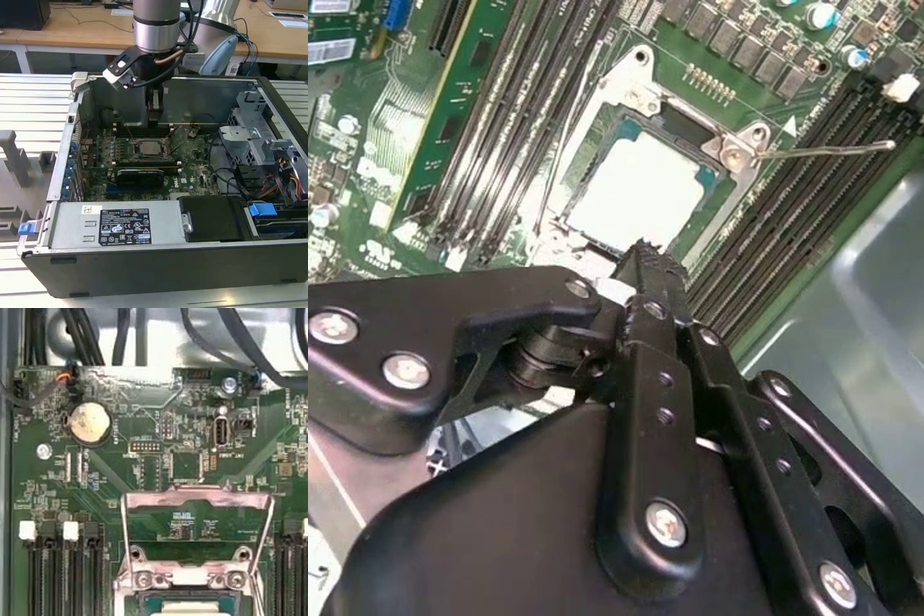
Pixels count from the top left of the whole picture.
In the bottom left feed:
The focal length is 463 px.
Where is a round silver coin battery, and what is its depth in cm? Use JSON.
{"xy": [90, 421], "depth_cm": 23.0}
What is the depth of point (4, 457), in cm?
22.7
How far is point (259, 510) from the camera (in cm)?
23.8
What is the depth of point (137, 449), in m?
0.24
